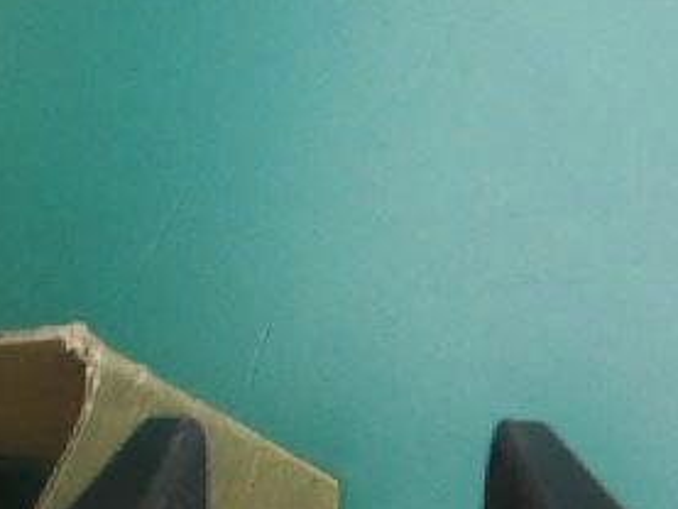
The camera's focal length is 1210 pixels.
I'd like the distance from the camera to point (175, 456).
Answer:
Approximately 0.108 meters.
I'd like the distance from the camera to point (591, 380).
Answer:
Approximately 0.325 meters.
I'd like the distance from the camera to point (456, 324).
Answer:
Approximately 0.333 meters.
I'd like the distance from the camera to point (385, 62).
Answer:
Approximately 0.349 meters.
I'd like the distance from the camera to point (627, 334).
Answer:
Approximately 0.325 meters.
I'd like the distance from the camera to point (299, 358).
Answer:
Approximately 0.339 meters.
